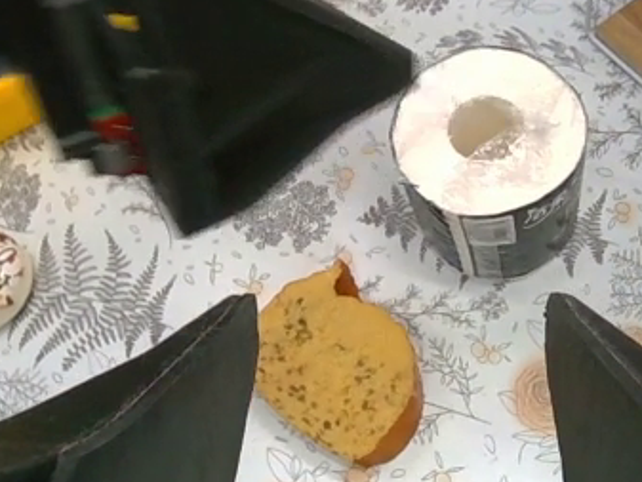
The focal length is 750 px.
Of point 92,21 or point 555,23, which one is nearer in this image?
point 92,21

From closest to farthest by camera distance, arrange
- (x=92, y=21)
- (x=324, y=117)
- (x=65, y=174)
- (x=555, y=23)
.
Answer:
(x=92, y=21), (x=324, y=117), (x=555, y=23), (x=65, y=174)

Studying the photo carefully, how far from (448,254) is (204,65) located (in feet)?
0.916

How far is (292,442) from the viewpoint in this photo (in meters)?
0.450

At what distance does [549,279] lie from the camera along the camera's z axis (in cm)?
44.1

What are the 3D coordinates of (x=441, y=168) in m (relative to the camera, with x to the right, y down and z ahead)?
(0.060, -0.036, 0.371)

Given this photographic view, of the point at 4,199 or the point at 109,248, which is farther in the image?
the point at 4,199

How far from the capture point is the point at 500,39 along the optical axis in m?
0.511

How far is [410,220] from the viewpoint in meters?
0.480

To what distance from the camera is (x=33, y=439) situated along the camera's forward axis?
0.268 ft

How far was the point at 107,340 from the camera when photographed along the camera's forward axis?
510mm

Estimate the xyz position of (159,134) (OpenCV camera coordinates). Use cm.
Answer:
(-3.5, -2.3, 16.7)

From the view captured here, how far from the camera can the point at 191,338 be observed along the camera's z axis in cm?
12.0

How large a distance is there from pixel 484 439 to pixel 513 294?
3.42 inches

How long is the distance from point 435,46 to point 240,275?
209 mm

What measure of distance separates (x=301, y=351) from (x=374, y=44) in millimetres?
271

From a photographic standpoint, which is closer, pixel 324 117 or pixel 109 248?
pixel 324 117

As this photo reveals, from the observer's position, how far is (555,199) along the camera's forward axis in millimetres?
362

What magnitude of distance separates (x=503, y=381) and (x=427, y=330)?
55mm

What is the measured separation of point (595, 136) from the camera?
0.465m

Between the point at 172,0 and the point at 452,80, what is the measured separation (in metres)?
0.256

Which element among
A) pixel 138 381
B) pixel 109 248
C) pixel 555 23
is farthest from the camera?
pixel 109 248

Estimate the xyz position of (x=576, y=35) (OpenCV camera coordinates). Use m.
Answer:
(0.176, -0.142, 0.495)
